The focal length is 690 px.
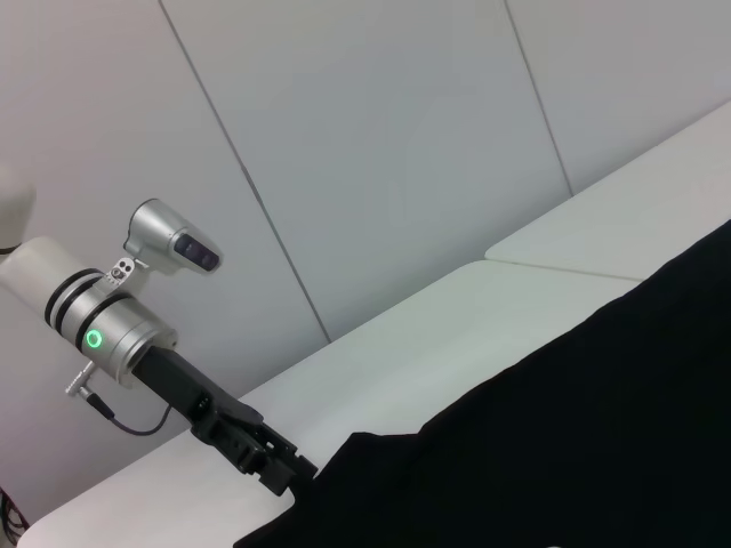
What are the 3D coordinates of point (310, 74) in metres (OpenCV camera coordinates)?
(-0.071, -0.232, 0.799)

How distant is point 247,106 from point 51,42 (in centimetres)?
20.2

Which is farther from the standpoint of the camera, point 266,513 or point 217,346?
point 217,346

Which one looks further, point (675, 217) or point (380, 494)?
point (675, 217)

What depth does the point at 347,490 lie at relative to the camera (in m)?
0.491

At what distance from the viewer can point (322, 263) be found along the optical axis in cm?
84.2

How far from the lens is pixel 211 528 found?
54.7 cm

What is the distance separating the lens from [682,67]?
980 millimetres

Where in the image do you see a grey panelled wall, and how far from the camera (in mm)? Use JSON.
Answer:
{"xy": [377, 148], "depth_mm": 842}

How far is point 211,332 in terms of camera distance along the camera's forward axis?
810 mm

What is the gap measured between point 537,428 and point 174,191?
0.487 m

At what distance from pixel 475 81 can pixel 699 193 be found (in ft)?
0.978

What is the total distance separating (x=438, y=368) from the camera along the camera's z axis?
0.631m

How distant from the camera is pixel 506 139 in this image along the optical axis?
2.960 feet

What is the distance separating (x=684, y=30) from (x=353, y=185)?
1.739ft

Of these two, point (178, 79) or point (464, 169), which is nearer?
point (178, 79)

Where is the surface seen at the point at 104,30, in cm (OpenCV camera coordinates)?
(-27.3, -25.1, 71.4)

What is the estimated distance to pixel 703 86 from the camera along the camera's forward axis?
0.997m
